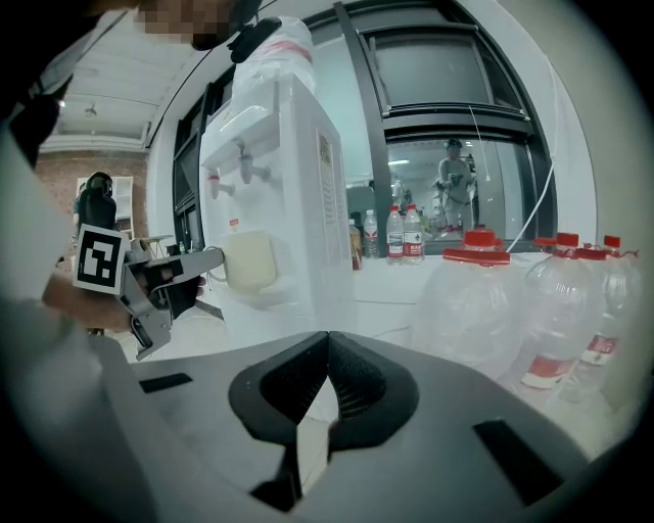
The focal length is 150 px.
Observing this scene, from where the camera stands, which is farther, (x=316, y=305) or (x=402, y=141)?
(x=402, y=141)

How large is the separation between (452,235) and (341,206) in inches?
27.64

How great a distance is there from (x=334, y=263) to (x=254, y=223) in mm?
185

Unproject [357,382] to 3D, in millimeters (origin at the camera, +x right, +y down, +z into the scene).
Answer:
(16, 72, 72)

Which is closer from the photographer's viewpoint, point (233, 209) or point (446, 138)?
point (233, 209)

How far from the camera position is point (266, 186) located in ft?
0.85

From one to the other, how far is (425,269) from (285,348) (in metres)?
0.59

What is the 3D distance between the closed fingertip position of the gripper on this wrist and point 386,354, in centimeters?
5.1

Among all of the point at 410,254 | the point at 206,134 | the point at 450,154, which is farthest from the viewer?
the point at 450,154

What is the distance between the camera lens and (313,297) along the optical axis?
239 mm

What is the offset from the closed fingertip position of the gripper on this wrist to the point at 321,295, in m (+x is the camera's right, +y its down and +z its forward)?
(-0.007, 0.017, 0.159)

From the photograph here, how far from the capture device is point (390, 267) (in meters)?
0.58

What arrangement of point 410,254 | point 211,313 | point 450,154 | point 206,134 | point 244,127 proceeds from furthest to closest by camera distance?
1. point 211,313
2. point 450,154
3. point 410,254
4. point 206,134
5. point 244,127

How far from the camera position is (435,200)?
707mm

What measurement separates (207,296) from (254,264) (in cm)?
110.0

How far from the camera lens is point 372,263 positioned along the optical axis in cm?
65.4

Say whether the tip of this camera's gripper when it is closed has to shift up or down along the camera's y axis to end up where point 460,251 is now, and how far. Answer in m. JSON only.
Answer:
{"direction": "up", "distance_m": 0.059}

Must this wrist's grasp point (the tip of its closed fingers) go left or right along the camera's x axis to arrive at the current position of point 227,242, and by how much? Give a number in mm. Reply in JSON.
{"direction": "left", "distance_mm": 151}

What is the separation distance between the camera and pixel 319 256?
0.27 m

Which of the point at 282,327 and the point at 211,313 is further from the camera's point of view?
the point at 211,313

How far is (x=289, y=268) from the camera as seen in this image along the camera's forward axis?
26.5cm

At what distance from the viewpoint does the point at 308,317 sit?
24.5cm

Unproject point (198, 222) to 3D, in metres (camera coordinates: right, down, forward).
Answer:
(-1.332, -0.343, 1.275)

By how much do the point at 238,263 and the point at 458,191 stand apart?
1.00 metres

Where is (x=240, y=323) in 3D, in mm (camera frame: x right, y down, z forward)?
(-218, 166, 330)

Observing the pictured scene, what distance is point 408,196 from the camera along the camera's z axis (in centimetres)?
75.3

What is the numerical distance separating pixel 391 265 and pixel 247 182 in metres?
0.54
